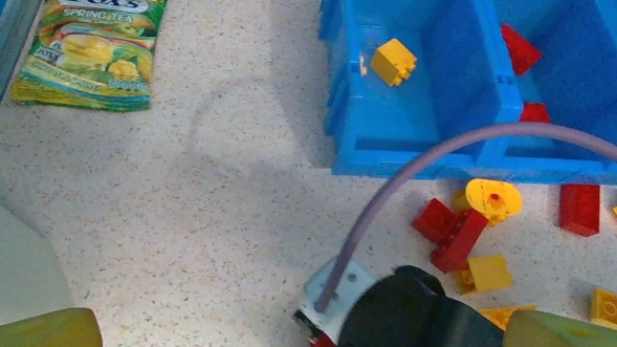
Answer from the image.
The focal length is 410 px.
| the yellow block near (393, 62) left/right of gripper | right |
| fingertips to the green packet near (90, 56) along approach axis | 0.37 meters |
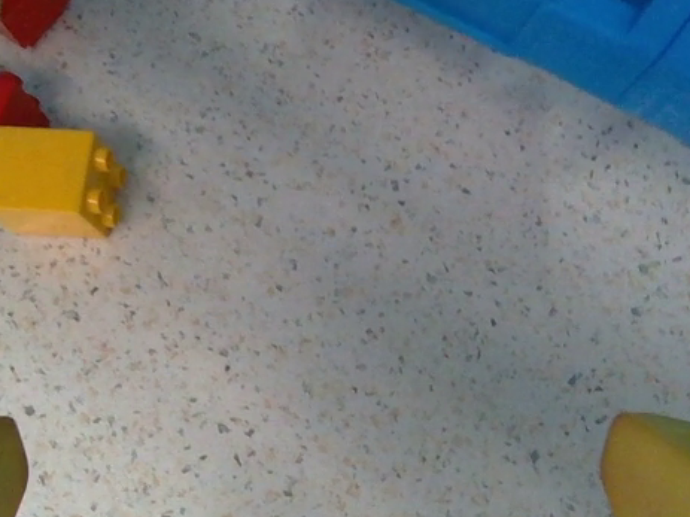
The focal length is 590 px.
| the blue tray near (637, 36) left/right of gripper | right |
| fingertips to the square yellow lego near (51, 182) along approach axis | 0.12 meters |
